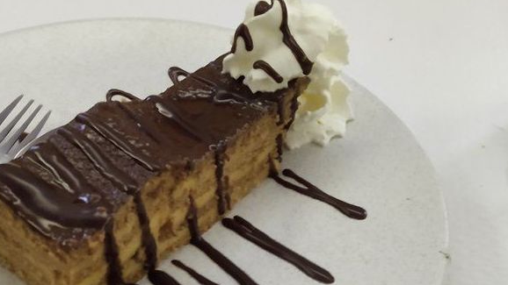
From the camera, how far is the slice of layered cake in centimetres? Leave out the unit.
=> 30.4
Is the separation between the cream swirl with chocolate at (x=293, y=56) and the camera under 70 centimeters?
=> Yes.
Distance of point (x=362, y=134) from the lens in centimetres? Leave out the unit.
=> 35.4
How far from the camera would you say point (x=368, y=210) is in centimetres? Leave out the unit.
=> 32.6
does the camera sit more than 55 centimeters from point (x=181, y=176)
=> No.
